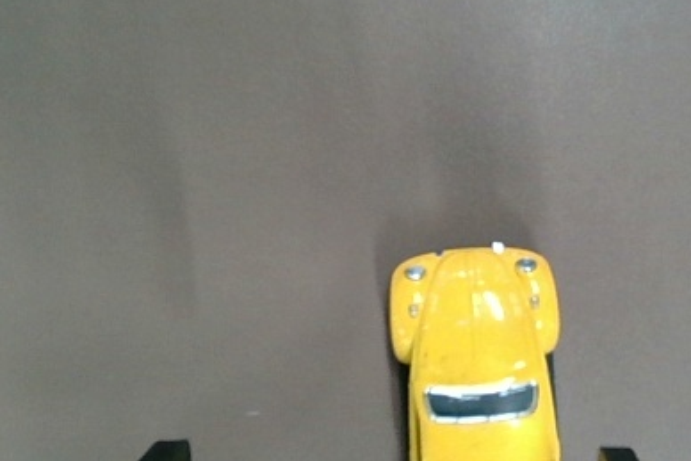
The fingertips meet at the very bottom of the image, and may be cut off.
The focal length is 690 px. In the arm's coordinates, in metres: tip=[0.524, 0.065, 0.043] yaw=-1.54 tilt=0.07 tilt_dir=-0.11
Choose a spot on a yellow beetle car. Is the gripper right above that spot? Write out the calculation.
Yellow beetle car: pixel (474, 312)
Going straight down, the gripper lands at: (404, 430)
Error right in the image ≈ 0.019 m
Error up in the image ≈ 0.031 m
Image right, in the arm's axes = (cos(yaw), sin(yaw)) = (cos(-1.54), sin(-1.54)) = (0.031, -1.000)
Image up, in the arm's axes = (-sin(yaw), cos(yaw)) = (1.000, 0.031)
Move = error right × image right + error up × image up = 0.019 × (0.031, -1.000) + 0.031 × (1.000, 0.031) = (0.032, -0.018) m
Target = tip + move = (0.524, 0.065) + (0.032, -0.018) = (0.556, 0.047) m
Distance to move = √(0.032² + (-0.018)²) = 0.037 m
Lined up (within 0.02 m)? 0.037 ≥ 0.02, so no
